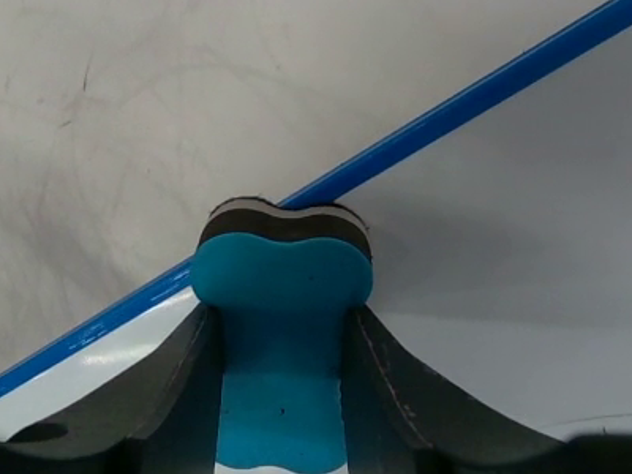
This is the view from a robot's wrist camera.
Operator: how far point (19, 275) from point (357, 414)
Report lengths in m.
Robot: They're about 0.342 metres apart.
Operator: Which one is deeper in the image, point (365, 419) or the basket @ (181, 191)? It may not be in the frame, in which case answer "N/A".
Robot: N/A
